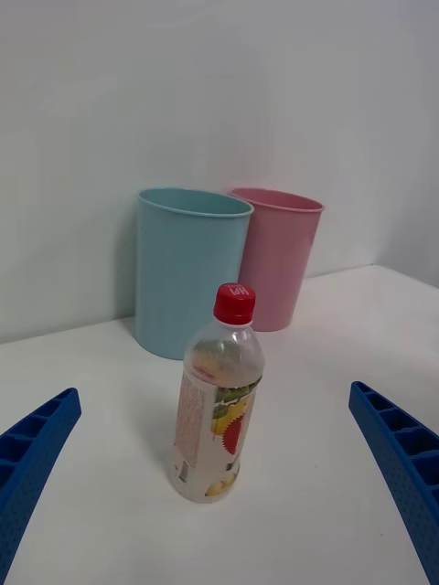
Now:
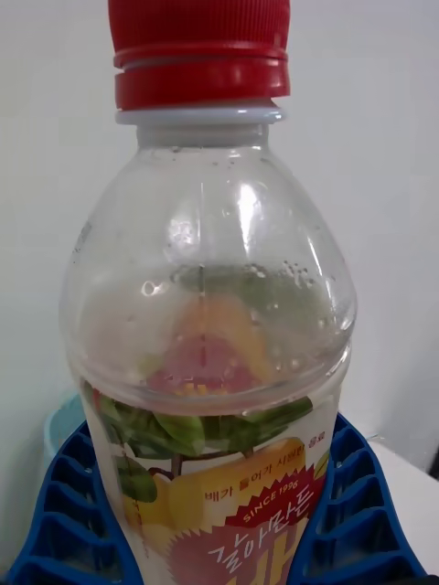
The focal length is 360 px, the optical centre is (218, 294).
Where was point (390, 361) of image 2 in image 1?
[390, 187]
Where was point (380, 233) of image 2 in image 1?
[372, 58]
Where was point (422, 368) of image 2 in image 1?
[424, 197]
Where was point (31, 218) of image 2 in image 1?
[105, 55]
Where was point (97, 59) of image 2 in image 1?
out of view
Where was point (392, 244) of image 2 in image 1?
[386, 69]
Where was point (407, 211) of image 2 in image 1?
[399, 32]
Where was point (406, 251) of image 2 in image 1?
[400, 76]
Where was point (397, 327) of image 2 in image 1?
[395, 154]
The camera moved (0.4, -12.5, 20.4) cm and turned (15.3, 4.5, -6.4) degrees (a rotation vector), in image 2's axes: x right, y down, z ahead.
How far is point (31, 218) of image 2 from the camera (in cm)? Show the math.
Match in image 1: (105, 55)
Lens distortion: small
Corrected for the turn = (105, 55) rotated by (-15.3, -4.5, 6.4) degrees = (110, 160)
Shift in x = 110 - 31 = 79 px
Pixels from centre = 110 - 218 = -108 px
Depth = (focal length * move right - pixels from centre * move ahead) / shift = (360 * 0.4 - (-108) * 20.4) / 79 = (144 - (-2203.2)) / 79 = 2347.2 / 79 = 29.7 cm
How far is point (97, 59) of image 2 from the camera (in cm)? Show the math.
Match in image 1: out of view, so can't triangulate
Estimated depth ≈ 28.6 cm
